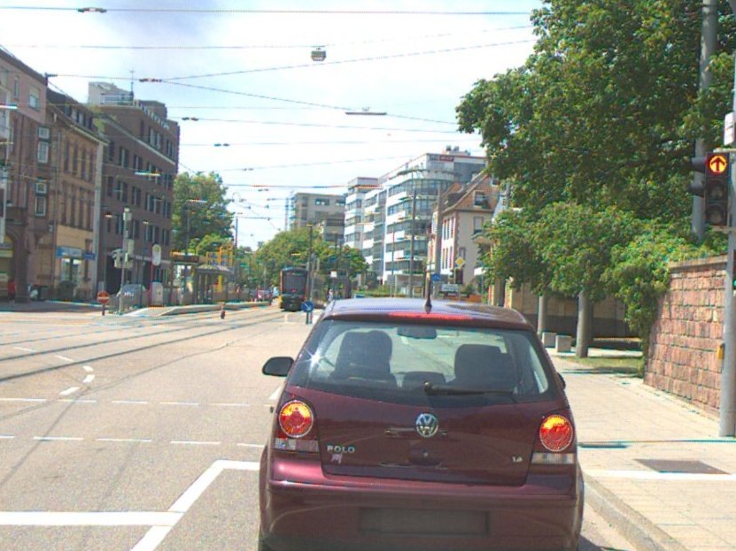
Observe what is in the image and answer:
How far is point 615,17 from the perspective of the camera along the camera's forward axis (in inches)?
1013

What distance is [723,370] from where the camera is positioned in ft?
63.9

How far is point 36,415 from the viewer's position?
648 inches

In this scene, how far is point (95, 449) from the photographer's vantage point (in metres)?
13.1

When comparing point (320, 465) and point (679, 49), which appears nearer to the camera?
point (320, 465)

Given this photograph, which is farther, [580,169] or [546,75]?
[580,169]

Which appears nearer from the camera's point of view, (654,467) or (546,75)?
(654,467)

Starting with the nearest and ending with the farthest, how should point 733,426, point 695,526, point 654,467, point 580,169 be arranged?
1. point 695,526
2. point 654,467
3. point 733,426
4. point 580,169

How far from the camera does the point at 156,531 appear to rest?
8743 millimetres

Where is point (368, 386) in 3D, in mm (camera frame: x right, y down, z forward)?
(6, 516, 7015)

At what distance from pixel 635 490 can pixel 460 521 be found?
177 inches

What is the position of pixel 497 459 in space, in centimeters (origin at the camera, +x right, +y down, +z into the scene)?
(61, 83, 671)

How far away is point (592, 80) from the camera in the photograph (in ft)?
89.2

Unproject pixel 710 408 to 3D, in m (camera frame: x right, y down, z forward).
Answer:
(4.86, 1.80, 20.09)

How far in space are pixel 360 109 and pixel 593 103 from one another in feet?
108

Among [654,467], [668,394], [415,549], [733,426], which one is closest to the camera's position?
[415,549]

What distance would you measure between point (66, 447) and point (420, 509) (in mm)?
7334

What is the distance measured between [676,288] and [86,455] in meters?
12.6

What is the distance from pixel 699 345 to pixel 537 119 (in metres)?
8.54

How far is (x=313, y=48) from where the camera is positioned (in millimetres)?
44042

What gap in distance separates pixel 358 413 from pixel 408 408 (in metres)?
0.24

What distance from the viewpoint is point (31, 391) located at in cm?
2042

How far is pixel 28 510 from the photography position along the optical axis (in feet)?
31.4
